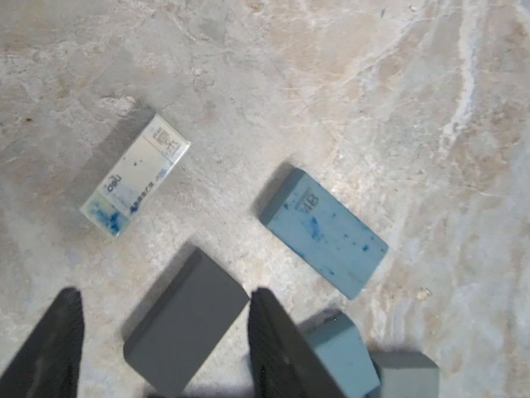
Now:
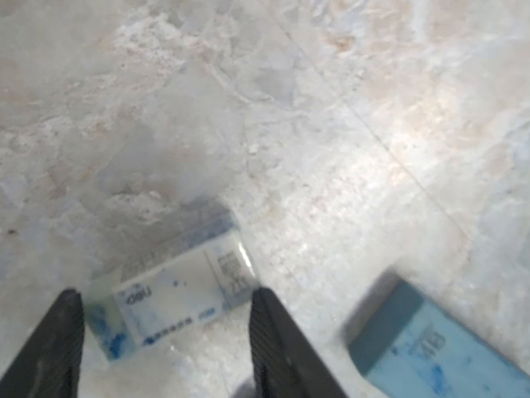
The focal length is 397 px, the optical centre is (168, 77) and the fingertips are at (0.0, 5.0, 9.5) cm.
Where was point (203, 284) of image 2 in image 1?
[158, 160]
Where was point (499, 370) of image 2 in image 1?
[353, 223]
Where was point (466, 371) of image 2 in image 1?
[332, 222]
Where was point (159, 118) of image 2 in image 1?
[137, 46]
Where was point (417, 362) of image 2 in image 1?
[300, 215]
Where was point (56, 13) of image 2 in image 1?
out of view
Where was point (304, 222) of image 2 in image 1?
[229, 124]
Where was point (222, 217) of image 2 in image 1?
[176, 118]
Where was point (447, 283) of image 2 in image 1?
[324, 172]
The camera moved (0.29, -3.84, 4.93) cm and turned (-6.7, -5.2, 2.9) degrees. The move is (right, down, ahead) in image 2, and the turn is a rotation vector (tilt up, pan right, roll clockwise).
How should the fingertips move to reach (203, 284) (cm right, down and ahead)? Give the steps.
Match in image 1: (158, 160)
Lens distortion: small
With the camera's turn undone = (158, 160) rotated by (6.7, 5.2, -2.9) degrees = (197, 112)
Shift in y = 112 − 284 = -172 px
Pixels from centre = 112 − 77 = 35 px
Depth = (focal length × move down − pixels from centre × move ahead) ÷ shift = (397 × (-3.84) − 35 × 4.93) ÷ (-172) = (-1524.48 − 172.55) ÷ (-172) = -1697.03 ÷ (-172) = 9.9 cm
Right of the camera ≈ 0.9 cm
Down from the camera ≈ 4.8 cm
From the fingertips = (right, down, depth) − fingertips = (0.9, 4.8, 9.9) − (0.0, 5.0, 9.5) = (0.9, -0.2, 0.4) cm
Between the fingers? yes
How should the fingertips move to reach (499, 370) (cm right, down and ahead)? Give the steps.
Match in image 1: (353, 223)
Lens distortion: small
With the camera's turn undone = (353, 223) rotated by (6.7, 5.2, -2.9) degrees = (398, 167)
Shift in y = 167 − 370 = -203 px
Pixels from centre = 167 − 77 = 90 px
Depth = (focal length × move down − pixels from centre × move ahead) ÷ shift = (397 × (-3.84) − 90 × 4.93) ÷ (-203) = (-1524.48 − 443.7) ÷ (-203) = -1968.18 ÷ (-203) = 9.7 cm
Right of the camera ≈ 8.1 cm
Down from the camera ≈ 6.7 cm
From the fingertips = (right, down, depth) − fingertips = (8.1, 6.7, 9.7) − (0.0, 5.0, 9.5) = (8.1, 1.7, 0.2) cm
Between the fingers? no
